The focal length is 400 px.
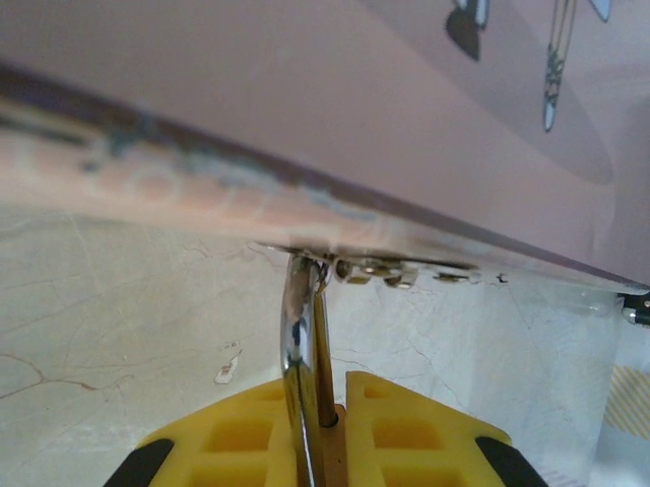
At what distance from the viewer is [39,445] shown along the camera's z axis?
0.091m

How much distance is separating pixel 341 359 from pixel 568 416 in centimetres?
36.5

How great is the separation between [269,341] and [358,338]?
45 millimetres

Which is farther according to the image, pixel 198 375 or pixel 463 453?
pixel 198 375

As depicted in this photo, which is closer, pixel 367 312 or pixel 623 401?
pixel 367 312

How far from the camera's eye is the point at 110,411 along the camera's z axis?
0.100m

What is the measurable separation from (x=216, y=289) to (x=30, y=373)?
4.8 cm

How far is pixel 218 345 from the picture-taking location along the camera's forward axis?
0.120 meters

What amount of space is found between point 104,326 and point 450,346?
0.578ft

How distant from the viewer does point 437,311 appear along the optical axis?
203 mm

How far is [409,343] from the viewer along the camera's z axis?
0.189m

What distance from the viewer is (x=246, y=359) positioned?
127mm

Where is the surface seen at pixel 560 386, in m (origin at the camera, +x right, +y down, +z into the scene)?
(0.223, 0.131, 0.365)

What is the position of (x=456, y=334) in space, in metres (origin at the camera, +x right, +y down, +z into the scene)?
(0.076, 0.050, 0.220)

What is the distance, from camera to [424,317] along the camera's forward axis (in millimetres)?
195

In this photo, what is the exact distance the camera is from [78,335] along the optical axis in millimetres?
94
